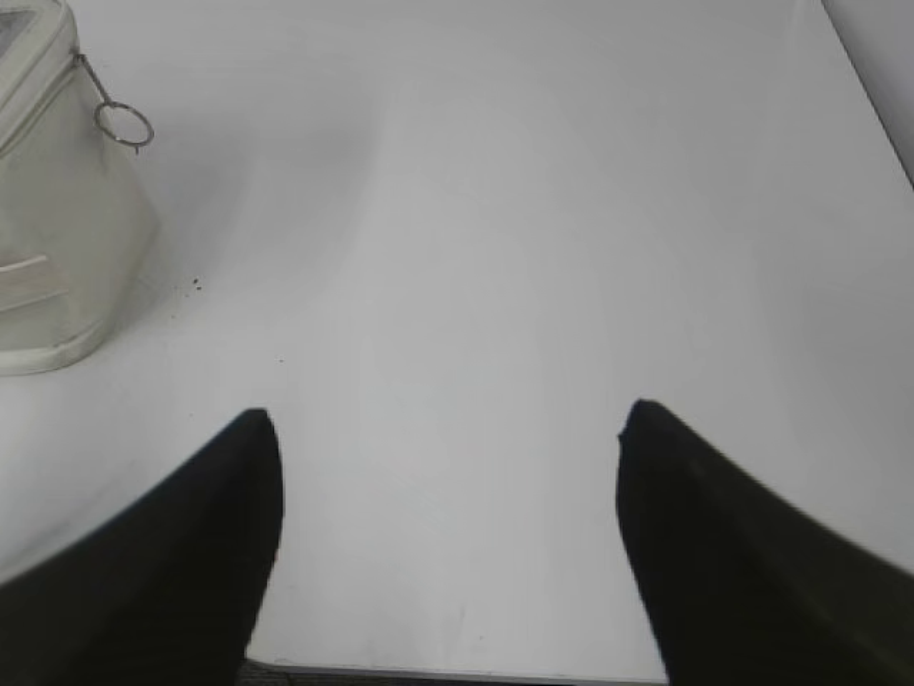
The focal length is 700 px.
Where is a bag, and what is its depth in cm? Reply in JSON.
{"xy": [59, 242], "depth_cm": 34.2}
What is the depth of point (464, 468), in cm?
36.0
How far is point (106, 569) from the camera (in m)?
0.074
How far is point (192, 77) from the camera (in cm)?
53.4
